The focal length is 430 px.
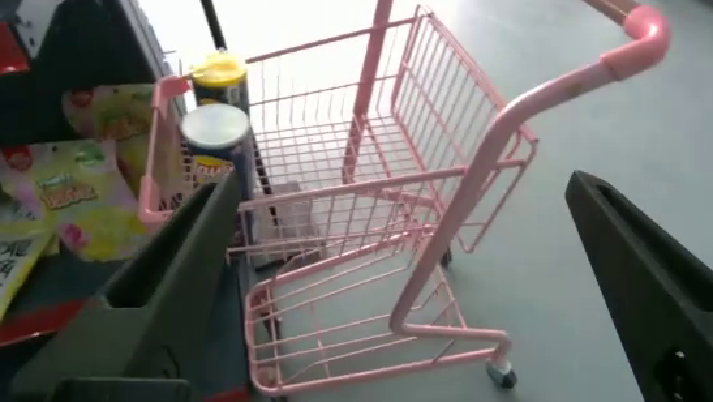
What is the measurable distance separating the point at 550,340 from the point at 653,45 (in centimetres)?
92.1

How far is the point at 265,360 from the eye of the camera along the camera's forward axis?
0.980 metres

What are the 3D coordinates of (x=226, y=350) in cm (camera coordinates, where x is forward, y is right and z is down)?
(101.0, -30.4, 34.9)

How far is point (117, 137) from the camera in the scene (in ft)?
2.412

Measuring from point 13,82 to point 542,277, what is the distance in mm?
1296

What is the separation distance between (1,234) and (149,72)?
36.6cm

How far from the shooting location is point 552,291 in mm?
1216

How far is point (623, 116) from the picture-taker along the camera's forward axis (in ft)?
5.586

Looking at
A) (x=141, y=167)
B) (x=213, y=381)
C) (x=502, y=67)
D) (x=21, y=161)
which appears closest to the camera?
(x=21, y=161)

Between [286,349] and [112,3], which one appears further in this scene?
[286,349]

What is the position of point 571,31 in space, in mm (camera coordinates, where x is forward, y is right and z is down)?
(2207, 1126, -885)

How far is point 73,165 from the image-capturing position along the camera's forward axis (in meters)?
0.619

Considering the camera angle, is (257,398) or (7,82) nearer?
(7,82)

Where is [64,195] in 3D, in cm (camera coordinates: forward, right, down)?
(63.8, -42.8, -0.9)

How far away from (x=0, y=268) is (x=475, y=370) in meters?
1.010

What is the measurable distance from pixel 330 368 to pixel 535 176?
3.132 ft

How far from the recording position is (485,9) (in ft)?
7.832

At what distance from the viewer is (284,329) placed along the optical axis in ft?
3.829

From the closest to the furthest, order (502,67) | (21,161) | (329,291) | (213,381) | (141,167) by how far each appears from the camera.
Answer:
(21,161) → (141,167) → (213,381) → (329,291) → (502,67)

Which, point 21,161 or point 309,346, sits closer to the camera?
point 21,161

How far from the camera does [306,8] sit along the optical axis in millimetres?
2406

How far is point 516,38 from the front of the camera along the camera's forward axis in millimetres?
2173

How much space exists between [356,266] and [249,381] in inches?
16.93
